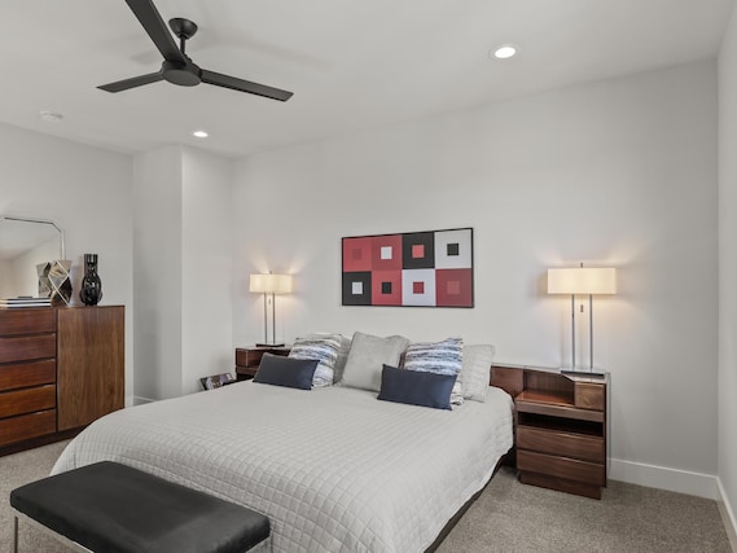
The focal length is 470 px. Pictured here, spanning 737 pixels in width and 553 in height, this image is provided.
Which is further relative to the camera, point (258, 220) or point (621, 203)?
point (258, 220)

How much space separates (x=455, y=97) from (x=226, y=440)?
9.60ft

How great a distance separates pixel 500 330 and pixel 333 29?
244cm

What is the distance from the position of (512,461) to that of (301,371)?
66.7 inches

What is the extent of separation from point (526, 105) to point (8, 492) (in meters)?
4.52

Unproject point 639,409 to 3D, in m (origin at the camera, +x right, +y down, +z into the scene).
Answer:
(1.83, 0.90, 3.25)

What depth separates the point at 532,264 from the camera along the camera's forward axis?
3610 millimetres

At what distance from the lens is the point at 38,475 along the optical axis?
10.9 feet

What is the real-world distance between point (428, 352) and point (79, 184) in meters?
3.90

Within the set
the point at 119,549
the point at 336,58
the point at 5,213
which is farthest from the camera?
the point at 5,213

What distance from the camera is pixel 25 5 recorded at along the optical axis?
2388 mm

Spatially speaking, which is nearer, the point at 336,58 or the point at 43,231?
the point at 336,58

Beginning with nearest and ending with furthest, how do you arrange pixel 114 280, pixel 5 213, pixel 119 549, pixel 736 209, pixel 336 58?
pixel 119 549 < pixel 736 209 < pixel 336 58 < pixel 5 213 < pixel 114 280

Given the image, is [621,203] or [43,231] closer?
[621,203]

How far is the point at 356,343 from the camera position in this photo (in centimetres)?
375

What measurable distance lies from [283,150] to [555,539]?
4101 mm

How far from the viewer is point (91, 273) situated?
4.47m

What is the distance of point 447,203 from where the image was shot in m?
4.00

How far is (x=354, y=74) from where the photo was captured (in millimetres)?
3260

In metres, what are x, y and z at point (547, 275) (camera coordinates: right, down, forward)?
(1.32, -0.01, 3.53)

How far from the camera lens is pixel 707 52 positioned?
3008mm

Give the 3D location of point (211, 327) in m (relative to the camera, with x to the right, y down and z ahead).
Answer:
(-1.69, 0.54, 5.04)

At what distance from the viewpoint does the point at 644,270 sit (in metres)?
3.24
